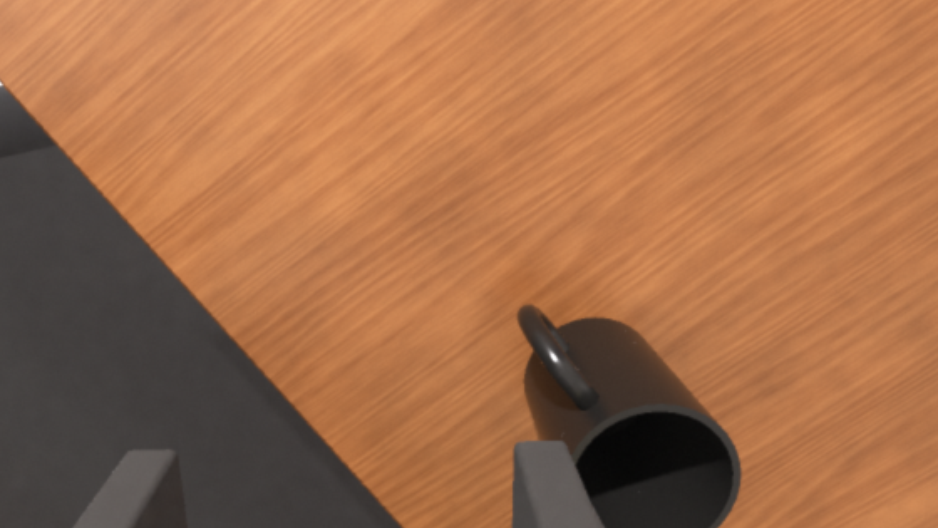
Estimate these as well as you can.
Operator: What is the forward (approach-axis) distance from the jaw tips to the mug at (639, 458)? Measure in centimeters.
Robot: 20.8cm
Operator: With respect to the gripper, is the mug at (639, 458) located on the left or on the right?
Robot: Right
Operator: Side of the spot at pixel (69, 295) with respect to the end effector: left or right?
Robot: Left
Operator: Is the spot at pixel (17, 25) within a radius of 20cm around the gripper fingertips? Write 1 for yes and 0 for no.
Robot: 0
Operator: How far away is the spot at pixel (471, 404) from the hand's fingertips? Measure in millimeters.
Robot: 265mm
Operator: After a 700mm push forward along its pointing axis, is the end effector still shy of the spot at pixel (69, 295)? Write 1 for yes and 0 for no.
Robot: 0
